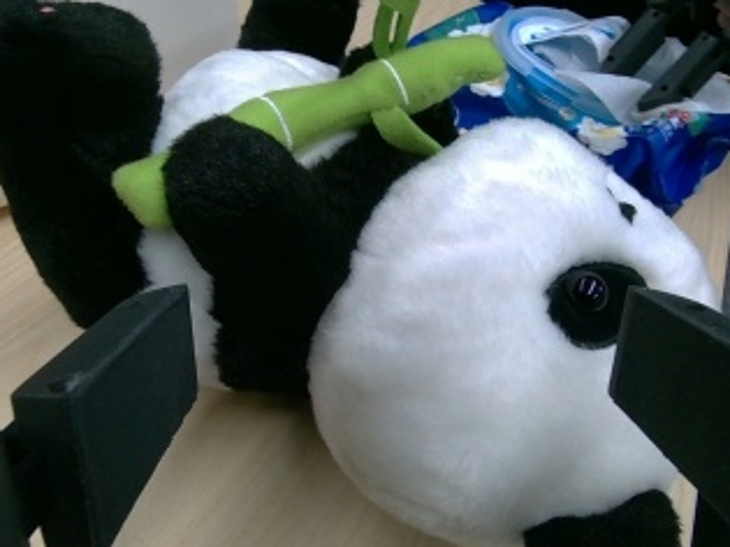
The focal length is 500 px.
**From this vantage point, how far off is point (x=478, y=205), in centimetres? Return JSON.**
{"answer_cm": 12.4}

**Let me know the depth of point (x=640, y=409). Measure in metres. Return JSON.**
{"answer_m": 0.087}

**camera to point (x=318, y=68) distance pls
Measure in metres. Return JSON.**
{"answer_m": 0.174}

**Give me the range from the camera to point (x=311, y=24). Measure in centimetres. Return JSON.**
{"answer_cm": 19.8}

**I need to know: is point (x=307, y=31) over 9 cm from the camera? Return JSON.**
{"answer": true}

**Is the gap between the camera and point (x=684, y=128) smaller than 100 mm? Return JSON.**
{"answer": false}

